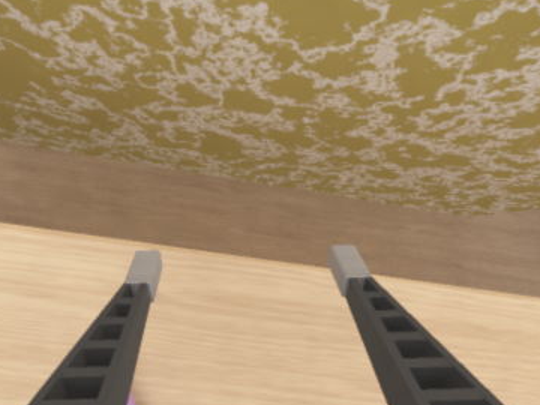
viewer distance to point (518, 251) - 1.227 meters
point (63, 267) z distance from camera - 0.144 meters
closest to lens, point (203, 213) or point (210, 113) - Point (210, 113)
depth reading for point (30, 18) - 0.352 meters
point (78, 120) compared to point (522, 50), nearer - Point (522, 50)
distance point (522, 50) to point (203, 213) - 0.798 meters
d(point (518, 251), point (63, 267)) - 1.428 meters
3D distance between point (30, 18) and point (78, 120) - 0.335 meters
